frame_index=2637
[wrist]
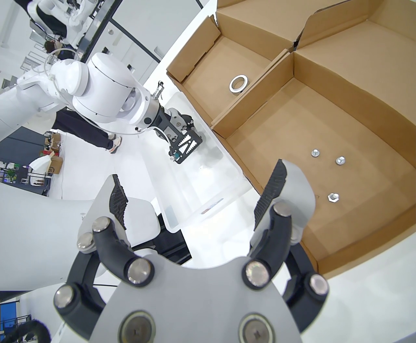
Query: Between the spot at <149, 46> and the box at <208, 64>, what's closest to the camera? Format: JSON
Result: {"result": "box at <208, 64>"}
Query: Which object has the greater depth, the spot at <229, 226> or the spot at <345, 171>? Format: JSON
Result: {"result": "spot at <229, 226>"}
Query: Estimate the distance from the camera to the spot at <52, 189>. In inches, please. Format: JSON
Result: {"result_in": 152.7}
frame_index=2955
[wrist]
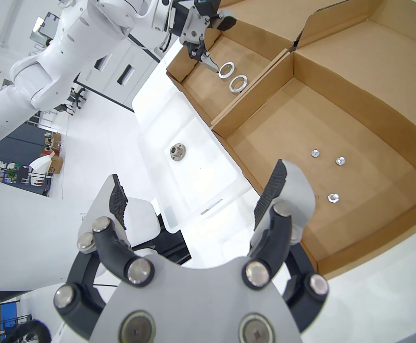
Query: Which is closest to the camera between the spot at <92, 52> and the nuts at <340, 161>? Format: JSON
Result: {"result": "nuts at <340, 161>"}
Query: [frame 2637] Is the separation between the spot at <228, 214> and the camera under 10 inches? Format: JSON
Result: {"result": false}
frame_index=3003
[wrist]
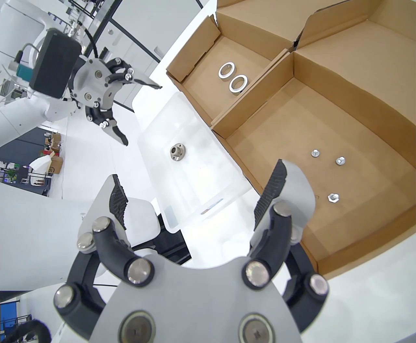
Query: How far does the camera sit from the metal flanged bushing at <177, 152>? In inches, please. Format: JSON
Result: {"result_in": 18.1}
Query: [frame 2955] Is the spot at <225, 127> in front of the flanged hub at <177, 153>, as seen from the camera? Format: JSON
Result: {"result": true}
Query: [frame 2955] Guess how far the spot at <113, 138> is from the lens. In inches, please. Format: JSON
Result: {"result_in": 96.9}
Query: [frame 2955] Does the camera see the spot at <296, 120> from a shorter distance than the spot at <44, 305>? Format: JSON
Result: {"result": true}
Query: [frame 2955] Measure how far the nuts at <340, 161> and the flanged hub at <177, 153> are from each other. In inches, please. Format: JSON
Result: {"result_in": 14.7}
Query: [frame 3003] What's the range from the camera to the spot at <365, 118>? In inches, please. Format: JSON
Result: {"result_in": 9.0}
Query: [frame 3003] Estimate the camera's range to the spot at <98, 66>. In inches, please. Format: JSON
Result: {"result_in": 9.1}
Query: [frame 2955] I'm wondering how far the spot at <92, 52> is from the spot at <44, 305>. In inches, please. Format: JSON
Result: {"result_in": 147.0}
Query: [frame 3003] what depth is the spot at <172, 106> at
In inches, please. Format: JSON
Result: {"result_in": 16.9}
